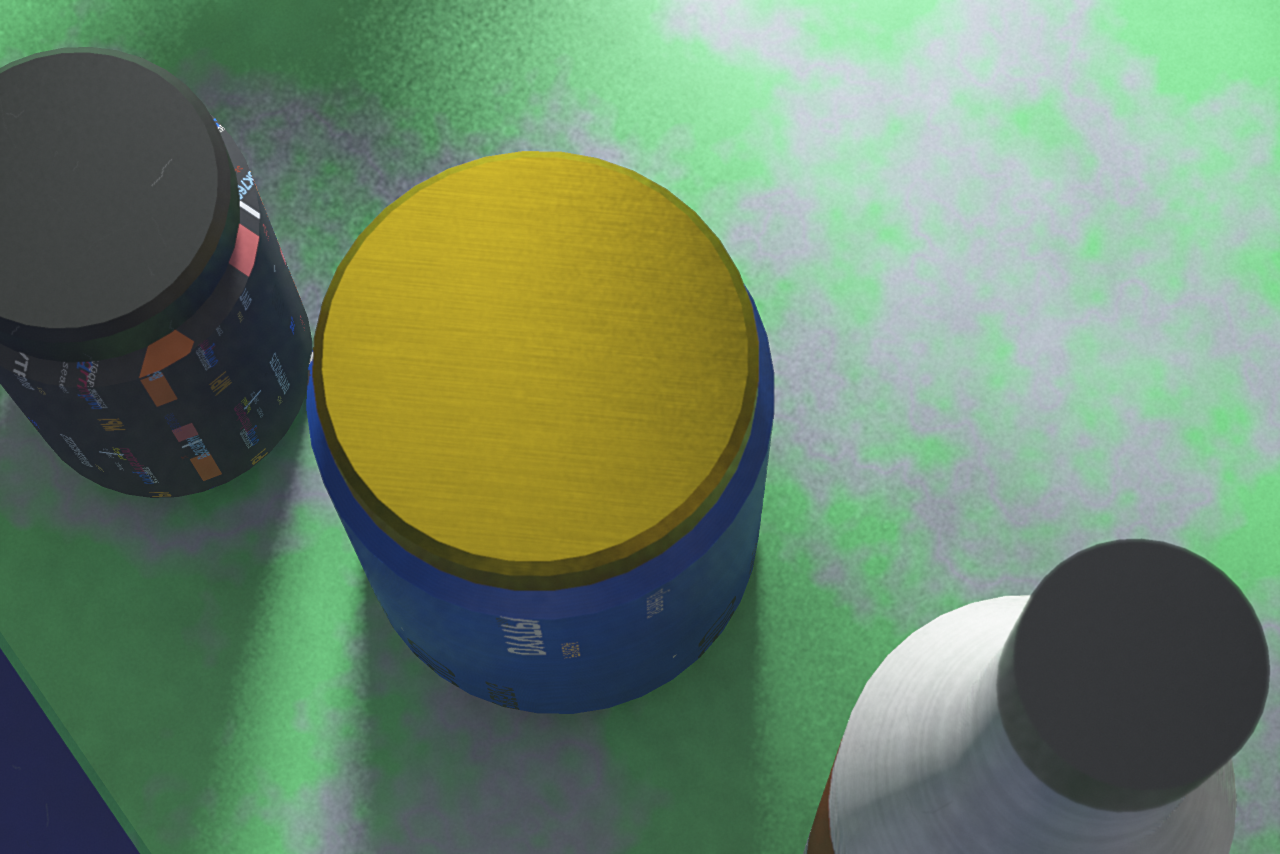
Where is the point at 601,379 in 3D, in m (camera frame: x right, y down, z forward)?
(-0.006, -0.008, 0.446)

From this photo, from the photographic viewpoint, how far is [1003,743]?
0.332 metres

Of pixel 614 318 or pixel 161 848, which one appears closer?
pixel 614 318

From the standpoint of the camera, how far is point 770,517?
555 millimetres

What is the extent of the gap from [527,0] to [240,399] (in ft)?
0.415

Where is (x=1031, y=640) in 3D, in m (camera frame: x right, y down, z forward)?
(0.046, 0.025, 0.312)

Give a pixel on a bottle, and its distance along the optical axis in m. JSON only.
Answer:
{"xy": [1059, 718], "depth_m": 0.309}

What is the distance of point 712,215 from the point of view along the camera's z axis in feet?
1.887

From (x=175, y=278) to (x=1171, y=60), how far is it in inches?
9.38

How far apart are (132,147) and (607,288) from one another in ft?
0.298

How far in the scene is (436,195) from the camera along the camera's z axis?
1.495ft

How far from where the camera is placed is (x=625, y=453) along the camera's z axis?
0.442m

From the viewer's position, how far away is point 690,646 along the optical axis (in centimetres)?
52.2

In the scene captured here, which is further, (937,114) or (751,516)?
(937,114)

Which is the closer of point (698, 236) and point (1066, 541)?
point (698, 236)

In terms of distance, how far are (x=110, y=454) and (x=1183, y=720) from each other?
0.273 meters

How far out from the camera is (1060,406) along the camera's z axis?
56.2 centimetres

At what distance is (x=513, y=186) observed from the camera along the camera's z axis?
0.456 meters
